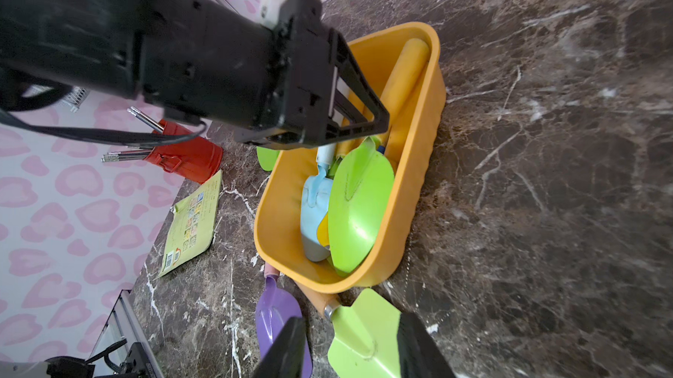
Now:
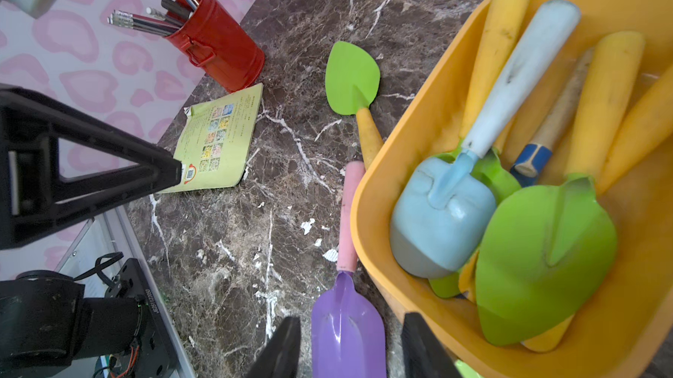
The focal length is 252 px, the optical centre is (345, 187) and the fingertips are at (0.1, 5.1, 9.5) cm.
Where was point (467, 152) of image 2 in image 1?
[319, 163]
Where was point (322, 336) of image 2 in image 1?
[259, 330]
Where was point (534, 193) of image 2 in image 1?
[342, 164]
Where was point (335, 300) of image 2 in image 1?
[265, 300]
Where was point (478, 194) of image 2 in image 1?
[327, 186]
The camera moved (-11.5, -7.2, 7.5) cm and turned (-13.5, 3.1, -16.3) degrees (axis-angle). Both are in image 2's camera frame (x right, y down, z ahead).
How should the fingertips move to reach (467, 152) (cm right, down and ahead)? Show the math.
Same point in image 1: (319, 163)
Lens distortion: small
With the camera's turn undone = (319, 163) rotated by (13.5, -3.1, 16.3) degrees = (320, 92)
Parallax in x = 320 - 467 = -147 px
Pixels from centre = 320 - 345 = -25 px
Depth = (focal length × move right - pixels from centre × move ahead) / parallax = (252 × (-11.5) - (-25) × 7.5) / (-147) = (-2898 - (-187.5)) / (-147) = -2710.5 / (-147) = 18.4 cm
Right of the camera ≈ 8.9 cm
Down from the camera ≈ -2.4 cm
Offset = (right, down, depth) - fingertips = (8.9, -2.4, 18.4) - (0.1, 5.1, 9.5) = (8.8, -7.5, 8.9) cm
Between the fingers? no
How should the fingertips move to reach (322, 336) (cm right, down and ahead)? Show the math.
Same point in image 1: (259, 330)
Lens distortion: small
With the camera's turn undone = (259, 330) rotated by (13.5, -3.1, 16.3) degrees = (225, 234)
Parallax in y = 234 - 336 = -102 px
Pixels from centre = 234 - 187 = 47 px
Depth = (focal length × move down - pixels from centre × move ahead) / parallax = (252 × (-7.2) - 47 × 7.5) / (-102) = (-1814.4 - 352.5) / (-102) = -2166.9 / (-102) = 21.2 cm
Right of the camera ≈ -2.0 cm
Down from the camera ≈ 11.7 cm
Offset = (right, down, depth) - fingertips = (-2.0, 11.7, 21.2) - (0.1, 5.1, 9.5) = (-2.1, 6.6, 11.7) cm
Between the fingers? no
